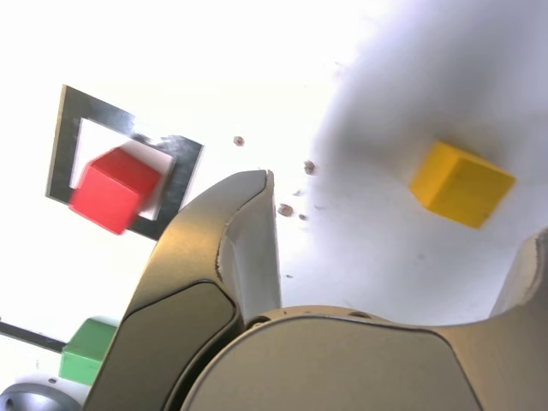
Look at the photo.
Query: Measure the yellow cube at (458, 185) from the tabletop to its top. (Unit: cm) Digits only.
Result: 4.0
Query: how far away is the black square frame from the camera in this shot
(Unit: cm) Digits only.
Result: 23.9
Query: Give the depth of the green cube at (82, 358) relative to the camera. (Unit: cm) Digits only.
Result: 30.0
